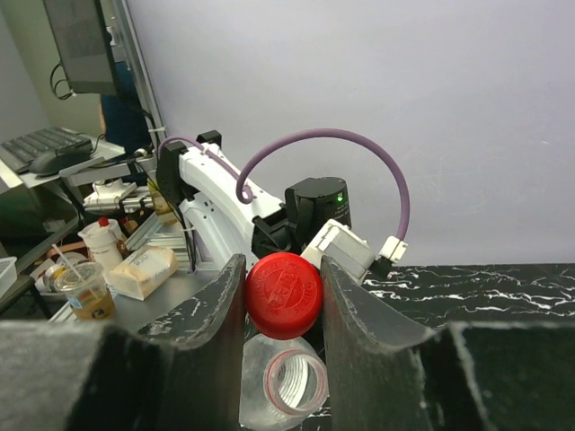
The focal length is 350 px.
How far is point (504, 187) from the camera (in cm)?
77.6
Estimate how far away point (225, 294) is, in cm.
9.9
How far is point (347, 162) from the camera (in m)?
0.802
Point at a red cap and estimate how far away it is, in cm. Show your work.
Location: (284, 292)
Endpoints: (283, 252), (283, 338)
Span in the image = 338 − 252 = 86 px
Physical span ≈ 3.2 cm
Distance = focal length × physical span ÷ span in the image = 350 × 3.2 ÷ 86 = 13.0 cm
